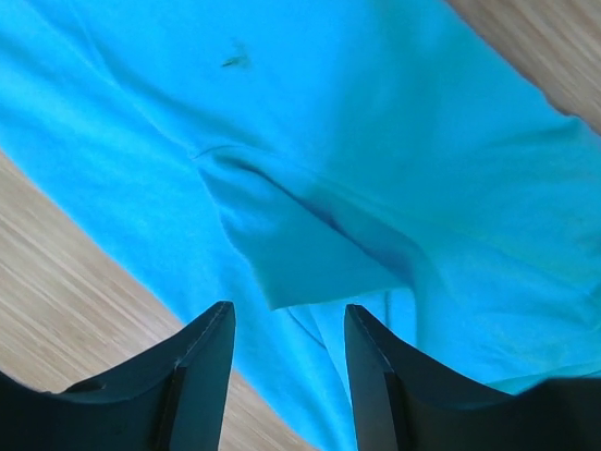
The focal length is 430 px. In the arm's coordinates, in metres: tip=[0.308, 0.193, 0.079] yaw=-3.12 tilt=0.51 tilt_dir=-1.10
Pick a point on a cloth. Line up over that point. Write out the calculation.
Cloth: at (301, 158)
Where the gripper would land: (304, 275)
Offset right in the picture: about -0.007 m
Offset up in the picture: about 0.043 m
Picture right, in the arm's axes = (cos(yaw), sin(yaw)) = (cos(-3.12), sin(-3.12)) = (-1.000, -0.022)
Picture up, in the arm's axes = (-sin(yaw), cos(yaw)) = (0.022, -1.000)
Move = offset right * picture right + offset up * picture up = -0.007 * (-1.000, -0.022) + 0.043 * (0.022, -1.000) = (0.008, -0.043) m
Goal = tip + move = (0.308, 0.193) + (0.008, -0.043) = (0.316, 0.150) m
Distance to move = sqrt(0.008^2 + (-0.043)^2) = 0.044 m
Lined up to begin with (within 0.02 m)? 0.044 >= 0.02, so no
